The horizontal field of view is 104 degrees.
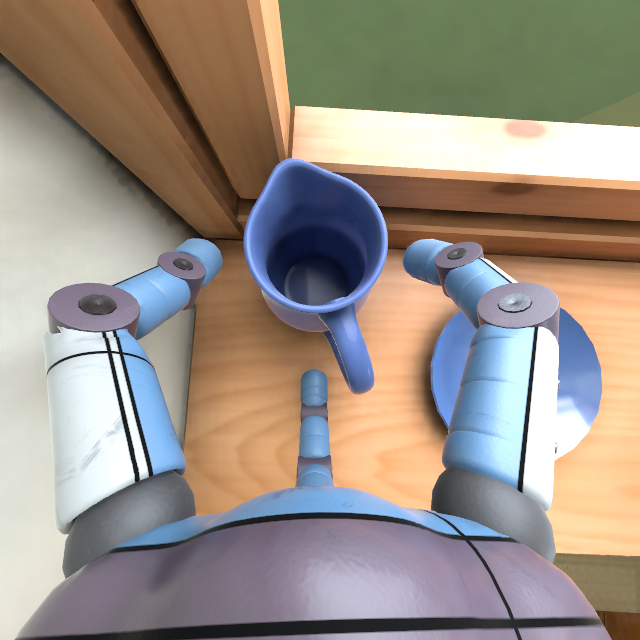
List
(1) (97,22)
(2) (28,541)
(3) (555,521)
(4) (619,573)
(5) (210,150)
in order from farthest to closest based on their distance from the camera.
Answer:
(4) (619,573) → (3) (555,521) → (5) (210,150) → (2) (28,541) → (1) (97,22)

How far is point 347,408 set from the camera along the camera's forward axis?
199 millimetres

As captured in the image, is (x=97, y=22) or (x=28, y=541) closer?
(x=97, y=22)

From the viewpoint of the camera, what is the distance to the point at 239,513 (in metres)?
0.031

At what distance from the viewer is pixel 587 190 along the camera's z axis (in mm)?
143

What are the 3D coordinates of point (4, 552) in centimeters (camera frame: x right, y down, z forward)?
(-10.7, 7.9, 8.5)

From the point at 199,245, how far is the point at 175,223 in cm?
9.3

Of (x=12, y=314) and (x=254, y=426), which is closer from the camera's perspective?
(x=12, y=314)

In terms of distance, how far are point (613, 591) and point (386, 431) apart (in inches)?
60.25

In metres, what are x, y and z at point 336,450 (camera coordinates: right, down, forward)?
(0.013, 0.103, 0.197)

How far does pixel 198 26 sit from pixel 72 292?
0.087 meters

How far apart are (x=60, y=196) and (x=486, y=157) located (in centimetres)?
20.1

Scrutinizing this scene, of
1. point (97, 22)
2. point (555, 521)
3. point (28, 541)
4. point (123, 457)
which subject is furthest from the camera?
point (555, 521)

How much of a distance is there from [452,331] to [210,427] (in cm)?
20.5

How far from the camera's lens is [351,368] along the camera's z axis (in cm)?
11.3

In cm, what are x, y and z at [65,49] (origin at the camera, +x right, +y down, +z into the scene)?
(-7.5, -7.9, 7.3)

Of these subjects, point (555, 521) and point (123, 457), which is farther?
point (555, 521)

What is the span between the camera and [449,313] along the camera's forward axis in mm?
206

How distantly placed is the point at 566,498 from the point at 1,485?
33.4 cm

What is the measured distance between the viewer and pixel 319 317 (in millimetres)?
122

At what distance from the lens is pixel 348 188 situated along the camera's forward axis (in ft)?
0.360

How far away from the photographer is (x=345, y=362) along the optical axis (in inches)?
4.45

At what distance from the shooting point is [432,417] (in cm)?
20.0
